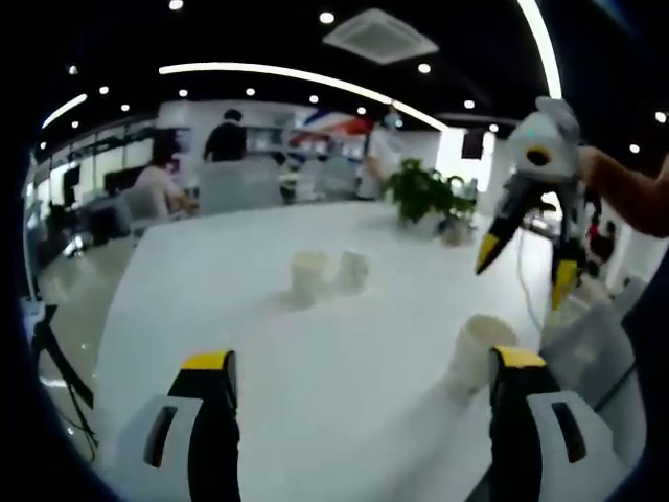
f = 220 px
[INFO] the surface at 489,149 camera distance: 432.2 cm
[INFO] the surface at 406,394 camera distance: 24.3 cm
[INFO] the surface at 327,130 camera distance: 501.3 cm
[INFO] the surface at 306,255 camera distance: 40.9 cm
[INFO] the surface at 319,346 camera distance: 31.0 cm
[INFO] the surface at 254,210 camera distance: 101.1 cm
